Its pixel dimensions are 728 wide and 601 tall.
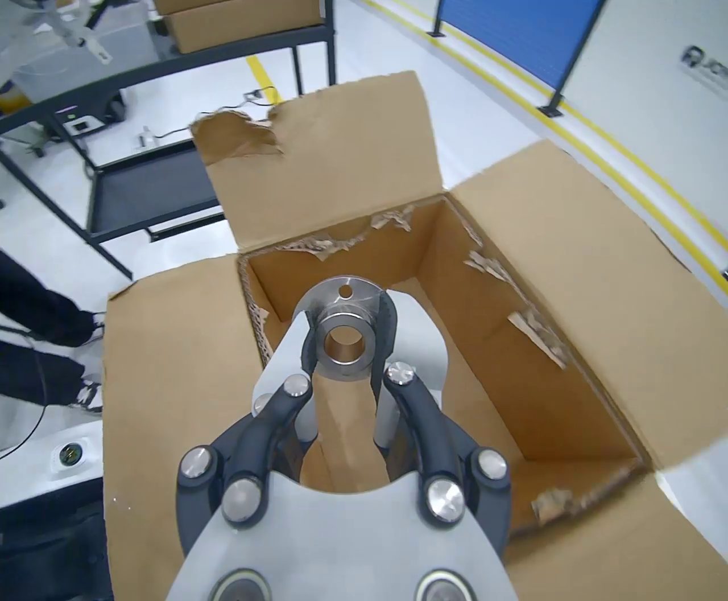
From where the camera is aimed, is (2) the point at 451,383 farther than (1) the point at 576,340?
Yes

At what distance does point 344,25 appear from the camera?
2.303 metres

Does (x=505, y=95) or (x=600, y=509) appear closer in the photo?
(x=600, y=509)

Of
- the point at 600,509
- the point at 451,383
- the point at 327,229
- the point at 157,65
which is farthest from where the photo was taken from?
the point at 157,65

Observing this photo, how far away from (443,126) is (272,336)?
1840mm

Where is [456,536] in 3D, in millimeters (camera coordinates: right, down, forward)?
(19, 46, 53)

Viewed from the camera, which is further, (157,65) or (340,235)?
(157,65)

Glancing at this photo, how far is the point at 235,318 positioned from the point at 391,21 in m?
3.357

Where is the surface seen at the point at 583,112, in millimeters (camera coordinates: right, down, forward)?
(1403, -1194, 1590)

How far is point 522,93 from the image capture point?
1.743m

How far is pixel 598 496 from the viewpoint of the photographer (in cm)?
17.8

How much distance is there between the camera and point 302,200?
264 millimetres

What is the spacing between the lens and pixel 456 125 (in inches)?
64.37

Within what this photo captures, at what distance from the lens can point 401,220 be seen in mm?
306

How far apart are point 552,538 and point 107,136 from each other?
236.1 centimetres

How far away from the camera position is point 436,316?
0.398 metres

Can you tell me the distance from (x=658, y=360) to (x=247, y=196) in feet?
1.175

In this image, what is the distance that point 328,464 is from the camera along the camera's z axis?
317 millimetres

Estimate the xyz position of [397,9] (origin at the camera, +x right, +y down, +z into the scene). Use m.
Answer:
(0.351, -2.671, 2.296)

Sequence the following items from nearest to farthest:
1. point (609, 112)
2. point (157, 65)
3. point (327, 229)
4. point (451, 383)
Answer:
point (327, 229), point (451, 383), point (157, 65), point (609, 112)

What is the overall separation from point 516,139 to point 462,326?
180.8 centimetres

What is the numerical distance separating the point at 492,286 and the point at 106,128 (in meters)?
2.319

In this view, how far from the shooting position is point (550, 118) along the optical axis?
166.2 centimetres
